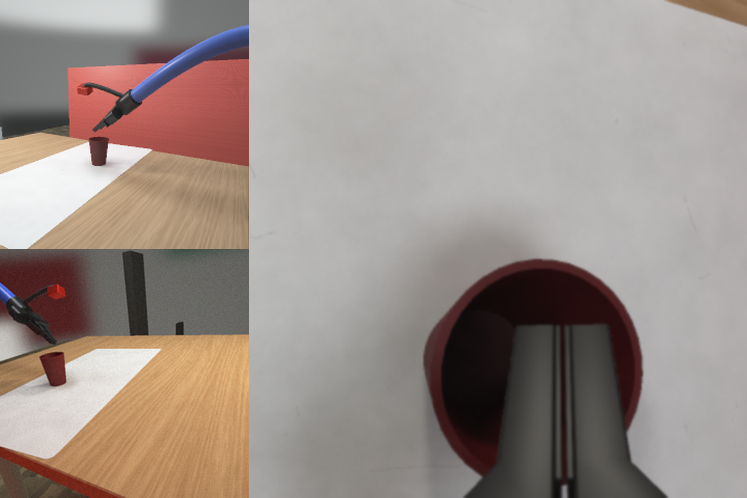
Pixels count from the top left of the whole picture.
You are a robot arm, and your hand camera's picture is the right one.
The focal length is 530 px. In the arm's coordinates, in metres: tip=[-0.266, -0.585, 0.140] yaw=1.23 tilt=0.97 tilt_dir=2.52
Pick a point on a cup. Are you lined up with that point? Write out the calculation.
Cup: at (491, 347)
Where the gripper would land if it went straight down: (461, 336)
Gap right in the picture ≈ 0.014 m
Gap up in the picture ≈ -0.006 m
Picture right, in the arm's axes = (cos(yaw), sin(yaw)) = (cos(1.23), sin(1.23)) = (0.334, 0.942)
Picture up, in the arm's axes = (-sin(yaw), cos(yaw)) = (-0.942, 0.334)
Move = gap right * picture right + gap up * picture up = 0.014 * (0.334, 0.942) + (-0.006) * (-0.942, 0.334) = (0.010, 0.011) m
Target = tip + move = (-0.266, -0.585) + (0.010, 0.011) = (-0.256, -0.574) m
Length of the move = sqrt(0.010^2 + 0.011^2) = 0.015 m
Lined up (within 0.02 m)? 0.015 < 0.02, so yes
